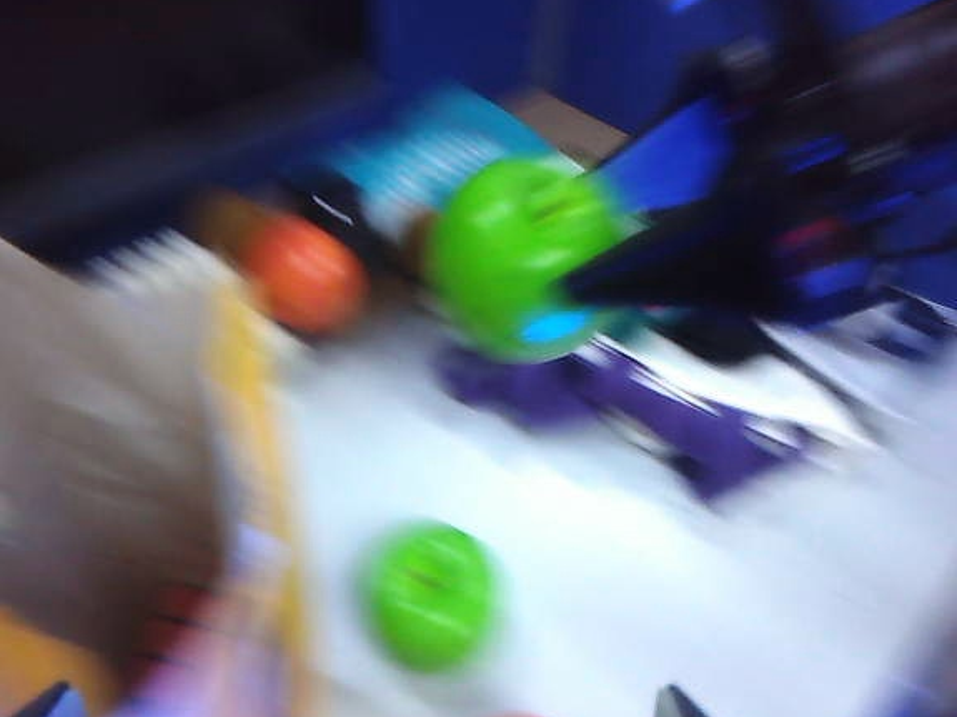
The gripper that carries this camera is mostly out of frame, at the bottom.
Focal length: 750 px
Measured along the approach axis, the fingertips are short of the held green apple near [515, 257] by 20.0 cm.
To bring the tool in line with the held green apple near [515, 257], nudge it right.
